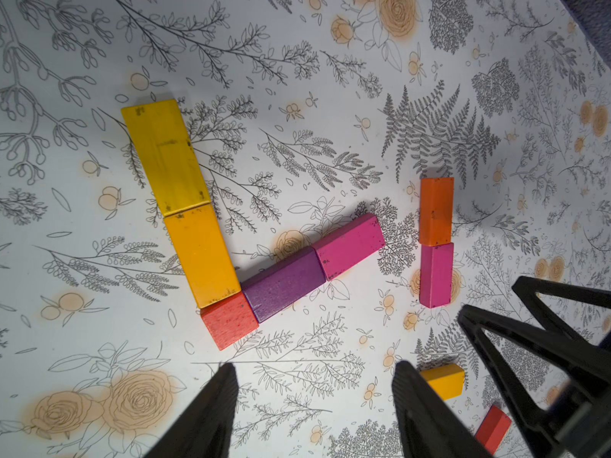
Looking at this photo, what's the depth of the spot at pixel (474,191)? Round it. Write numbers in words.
Twenty-seven centimetres
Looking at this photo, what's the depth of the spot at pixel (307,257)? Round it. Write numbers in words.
Twenty centimetres
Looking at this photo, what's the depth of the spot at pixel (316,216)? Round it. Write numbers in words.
Twenty-one centimetres
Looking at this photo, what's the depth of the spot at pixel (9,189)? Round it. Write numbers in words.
Fourteen centimetres
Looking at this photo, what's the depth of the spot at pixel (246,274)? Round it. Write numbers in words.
Nineteen centimetres
